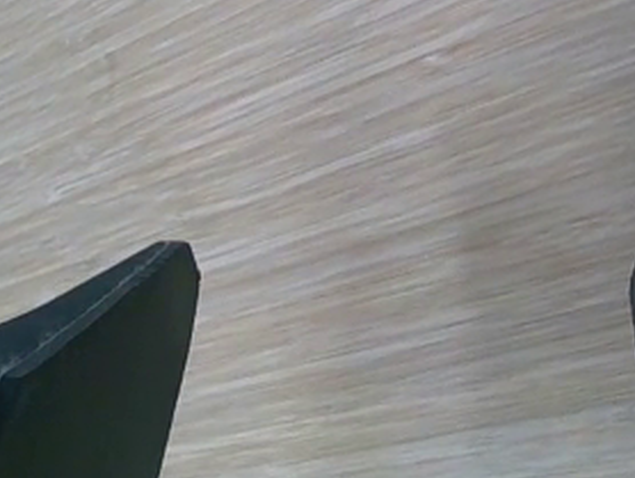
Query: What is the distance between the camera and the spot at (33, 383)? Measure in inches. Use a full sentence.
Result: The distance between the lens and the spot at (33, 383) is 3.8 in.
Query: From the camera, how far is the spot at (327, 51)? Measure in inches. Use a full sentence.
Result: Relative to the camera, the spot at (327, 51) sits at a depth of 10.4 in.
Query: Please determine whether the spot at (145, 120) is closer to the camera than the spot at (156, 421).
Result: no
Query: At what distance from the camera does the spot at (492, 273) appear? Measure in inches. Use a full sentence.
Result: From where the picture was taken, the spot at (492, 273) is about 9.0 in away.
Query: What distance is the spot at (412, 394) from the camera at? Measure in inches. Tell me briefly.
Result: The scene depth at the spot at (412, 394) is 9.5 in.
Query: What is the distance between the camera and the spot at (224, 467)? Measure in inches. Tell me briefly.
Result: The spot at (224, 467) is at a depth of 10.9 in.
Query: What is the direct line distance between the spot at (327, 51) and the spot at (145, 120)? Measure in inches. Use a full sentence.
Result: From the spot at (327, 51) to the spot at (145, 120) it is 3.0 in.
